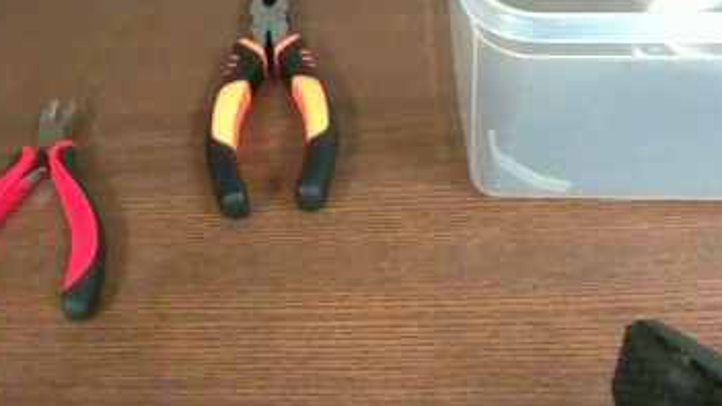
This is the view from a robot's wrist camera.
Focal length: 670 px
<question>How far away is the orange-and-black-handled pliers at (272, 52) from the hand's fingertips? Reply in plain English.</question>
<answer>Around 22.8 centimetres, I'd say.</answer>
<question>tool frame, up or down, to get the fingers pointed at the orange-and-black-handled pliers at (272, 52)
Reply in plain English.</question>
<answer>You'd move down.</answer>
